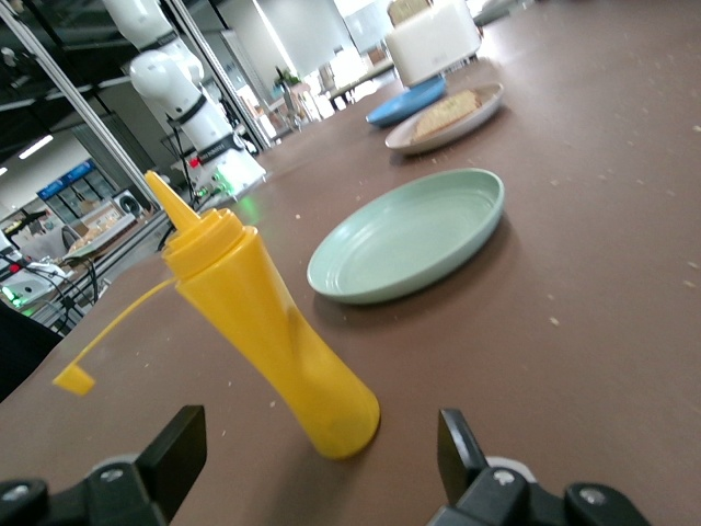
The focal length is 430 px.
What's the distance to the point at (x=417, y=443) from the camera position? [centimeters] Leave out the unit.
22.1
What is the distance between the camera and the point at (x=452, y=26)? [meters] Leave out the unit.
1.095
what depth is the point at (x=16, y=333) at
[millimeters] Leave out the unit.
755
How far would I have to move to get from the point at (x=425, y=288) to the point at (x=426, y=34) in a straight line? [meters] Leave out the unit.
0.997
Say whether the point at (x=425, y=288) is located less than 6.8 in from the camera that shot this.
No.
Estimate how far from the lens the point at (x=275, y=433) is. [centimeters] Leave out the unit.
28.5
